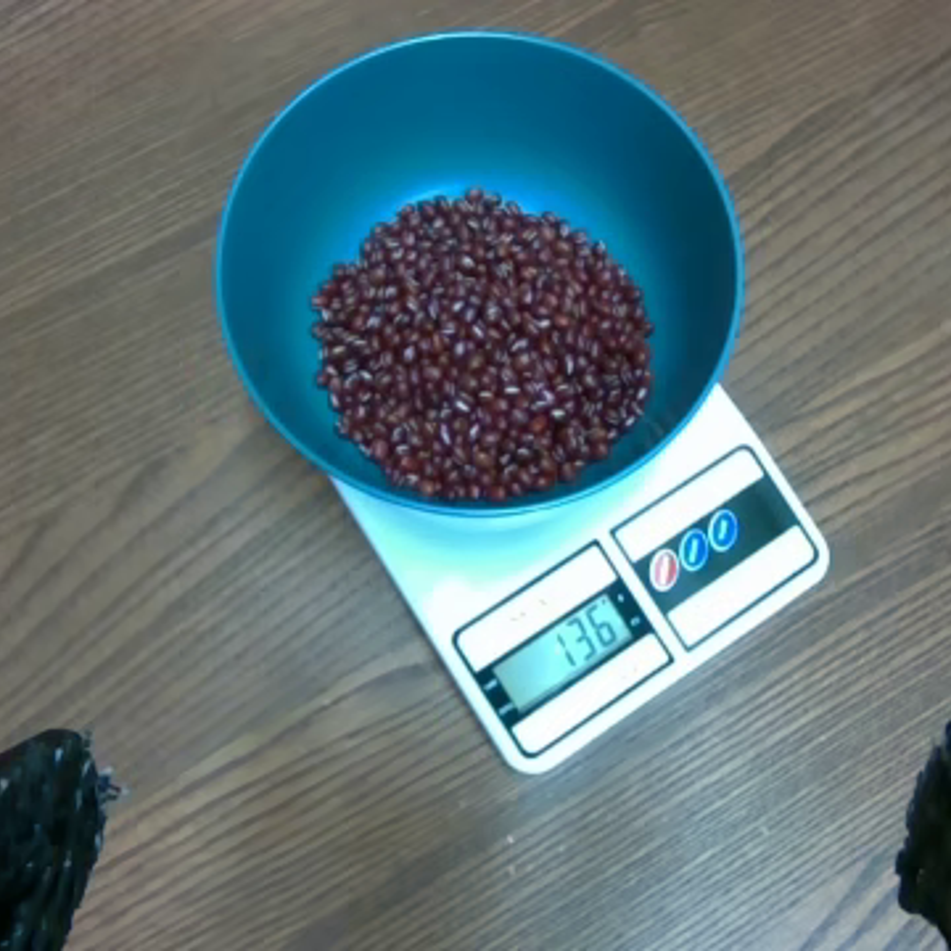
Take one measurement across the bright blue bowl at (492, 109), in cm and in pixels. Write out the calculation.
Real size: about 16.7 cm
Opposite edges: (217, 273), (740, 273)
Size in the image = 740 - 217 = 523 px
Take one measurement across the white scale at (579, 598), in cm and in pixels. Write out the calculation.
Real size: about 15.1 cm
Opposite edges: (429, 636), (750, 432)
Size in the image = sqrt((750 - 429)^2 + (636 - 432)^2) = 380 px
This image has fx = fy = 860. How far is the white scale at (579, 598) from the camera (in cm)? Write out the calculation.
Distance = focal length * real size / size in the image = 860 * 15.1 / 380 = 34.2 cm
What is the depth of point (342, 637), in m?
0.341
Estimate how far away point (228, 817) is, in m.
0.322
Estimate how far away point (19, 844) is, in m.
0.081
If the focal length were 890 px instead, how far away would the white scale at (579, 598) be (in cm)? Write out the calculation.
Distance = focal length * real size / size in the image = 890 * 15.1 / 380 = 35.4 cm
